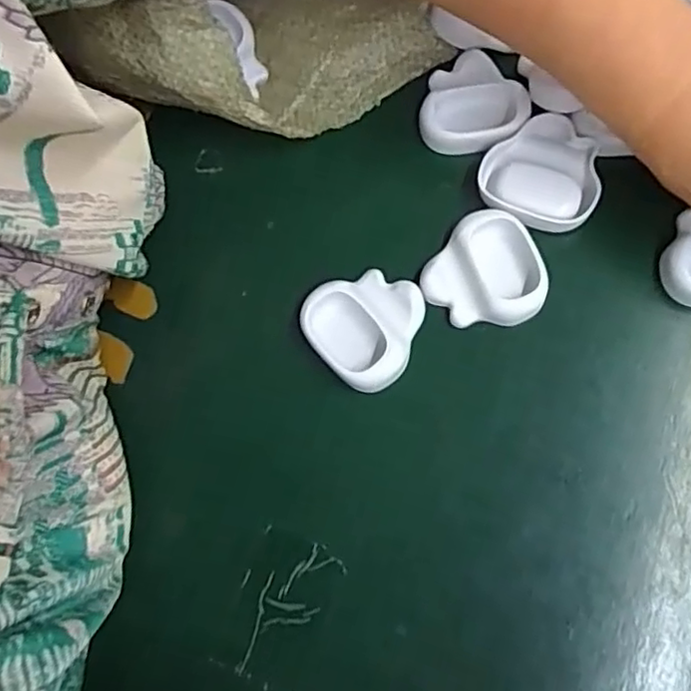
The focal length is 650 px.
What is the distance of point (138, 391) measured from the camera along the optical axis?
1.180 ft

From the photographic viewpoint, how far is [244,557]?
0.324 m

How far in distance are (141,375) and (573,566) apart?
24.5cm

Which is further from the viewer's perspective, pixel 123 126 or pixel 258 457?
pixel 258 457

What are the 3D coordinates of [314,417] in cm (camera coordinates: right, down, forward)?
(-1.6, 3.8, 34.4)

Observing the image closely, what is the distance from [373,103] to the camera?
1.253 feet

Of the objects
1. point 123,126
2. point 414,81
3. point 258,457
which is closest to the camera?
point 123,126

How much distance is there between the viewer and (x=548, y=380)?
334 mm

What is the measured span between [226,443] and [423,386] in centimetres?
10.8

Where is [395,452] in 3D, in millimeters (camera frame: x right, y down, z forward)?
(26, 55, 334)

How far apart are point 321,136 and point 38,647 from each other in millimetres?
291

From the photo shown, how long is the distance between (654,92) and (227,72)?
215 mm

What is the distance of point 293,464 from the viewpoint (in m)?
0.337

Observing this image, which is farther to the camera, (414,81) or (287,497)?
(414,81)

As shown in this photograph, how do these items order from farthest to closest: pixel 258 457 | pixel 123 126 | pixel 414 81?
pixel 414 81
pixel 258 457
pixel 123 126

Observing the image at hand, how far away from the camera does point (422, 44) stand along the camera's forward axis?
380mm

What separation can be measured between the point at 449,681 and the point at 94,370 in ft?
0.757

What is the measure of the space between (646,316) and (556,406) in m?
0.067

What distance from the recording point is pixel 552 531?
1.017 feet

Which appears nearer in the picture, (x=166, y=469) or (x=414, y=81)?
(x=166, y=469)

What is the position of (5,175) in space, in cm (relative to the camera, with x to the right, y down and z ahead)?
(-12.8, -6.4, 24.6)

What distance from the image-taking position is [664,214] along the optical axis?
34.1cm

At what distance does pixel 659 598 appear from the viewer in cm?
29.6
